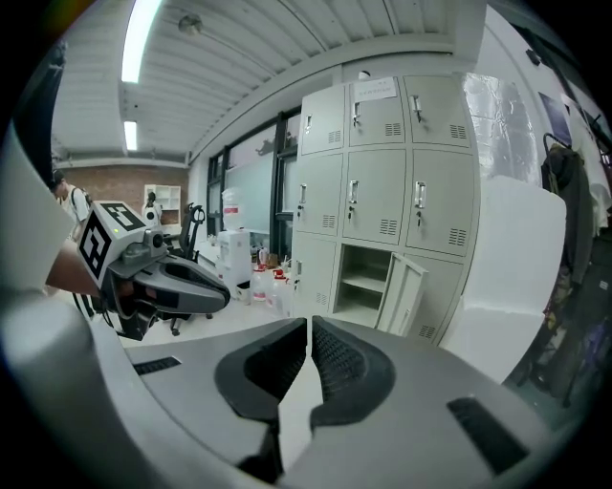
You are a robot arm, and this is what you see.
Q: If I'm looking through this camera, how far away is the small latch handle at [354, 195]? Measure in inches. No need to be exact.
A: 27 inches.
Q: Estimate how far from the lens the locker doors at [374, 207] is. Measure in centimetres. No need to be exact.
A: 63 centimetres.
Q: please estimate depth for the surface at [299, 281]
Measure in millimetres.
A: 940 millimetres.
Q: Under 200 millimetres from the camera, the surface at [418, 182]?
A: No.
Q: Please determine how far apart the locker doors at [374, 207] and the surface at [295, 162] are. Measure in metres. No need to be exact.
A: 1.61 metres.
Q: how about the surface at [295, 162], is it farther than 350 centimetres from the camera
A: No.
